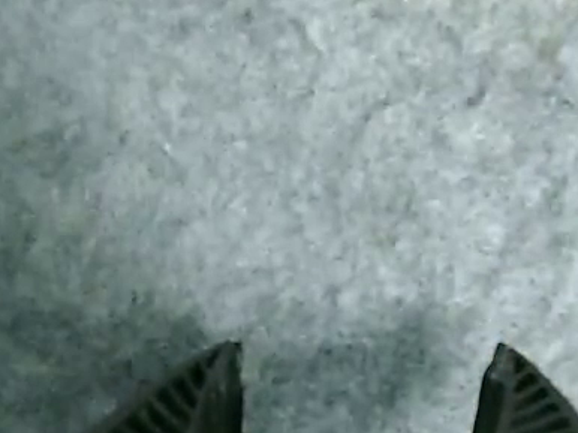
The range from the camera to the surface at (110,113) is 15.2 centimeters.
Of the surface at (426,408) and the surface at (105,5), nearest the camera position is the surface at (426,408).
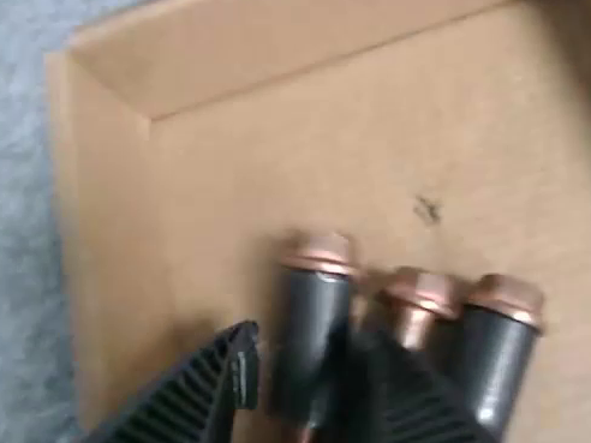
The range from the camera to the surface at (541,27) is 16.1 centimeters.
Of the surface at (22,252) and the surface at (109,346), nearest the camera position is the surface at (109,346).
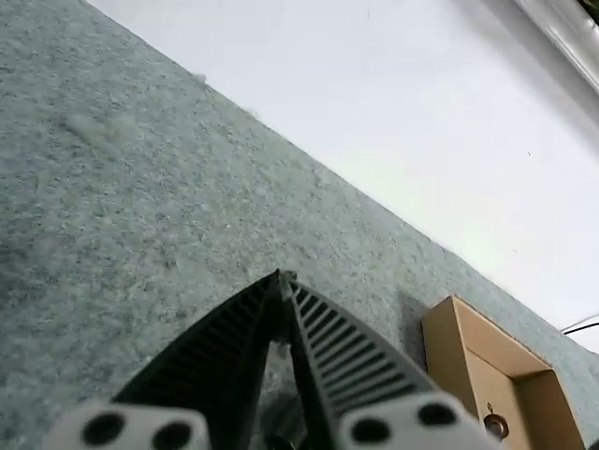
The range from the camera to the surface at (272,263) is 31.8 centimeters.
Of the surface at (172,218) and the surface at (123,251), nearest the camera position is the surface at (123,251).
